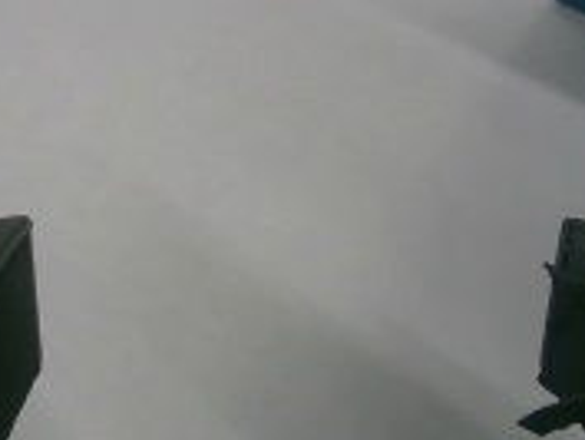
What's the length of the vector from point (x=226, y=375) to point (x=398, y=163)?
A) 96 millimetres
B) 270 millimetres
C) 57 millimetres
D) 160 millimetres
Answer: C)
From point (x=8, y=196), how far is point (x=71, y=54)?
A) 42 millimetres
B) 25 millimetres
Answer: A)
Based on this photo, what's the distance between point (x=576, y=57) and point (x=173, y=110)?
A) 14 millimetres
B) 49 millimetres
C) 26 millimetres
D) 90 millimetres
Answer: D)
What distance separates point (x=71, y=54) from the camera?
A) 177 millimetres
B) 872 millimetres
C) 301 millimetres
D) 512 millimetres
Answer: A)
